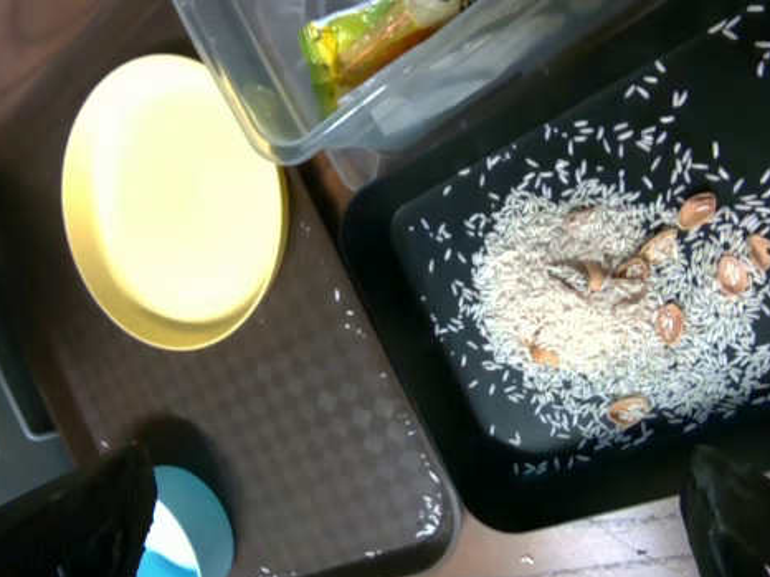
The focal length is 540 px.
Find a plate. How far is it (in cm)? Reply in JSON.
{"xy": [172, 190], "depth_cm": 35.7}
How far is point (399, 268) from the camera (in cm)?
30.3
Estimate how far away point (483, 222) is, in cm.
28.2
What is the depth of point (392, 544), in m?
0.335
